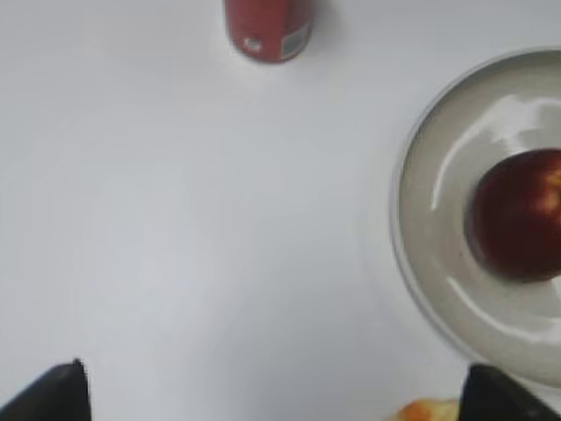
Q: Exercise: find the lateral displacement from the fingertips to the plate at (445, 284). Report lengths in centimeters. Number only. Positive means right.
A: +10.8
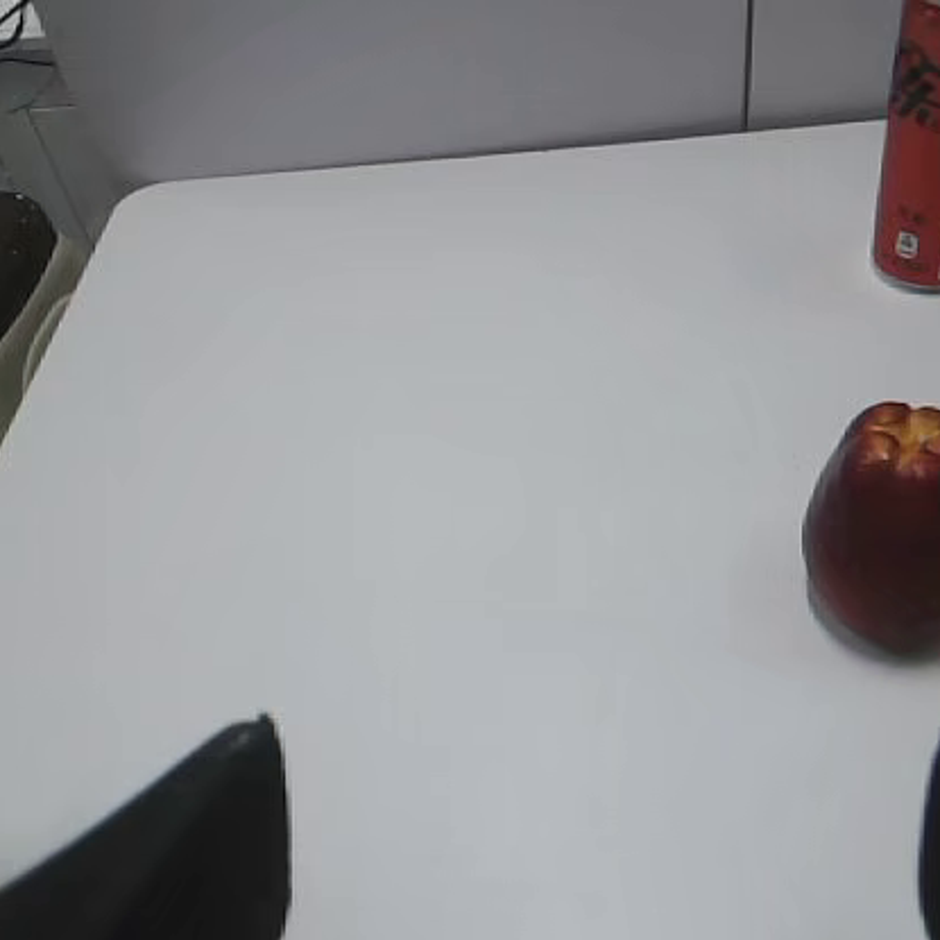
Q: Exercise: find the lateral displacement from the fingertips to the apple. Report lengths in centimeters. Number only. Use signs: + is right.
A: +10.6
